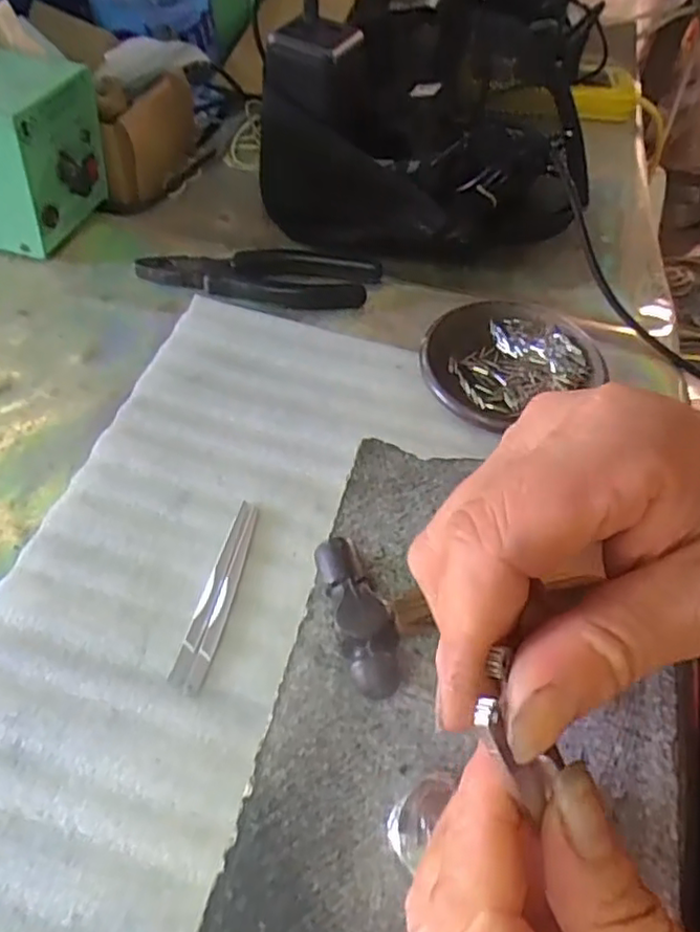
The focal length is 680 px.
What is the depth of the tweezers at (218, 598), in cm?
33.9
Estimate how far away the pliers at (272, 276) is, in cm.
47.2
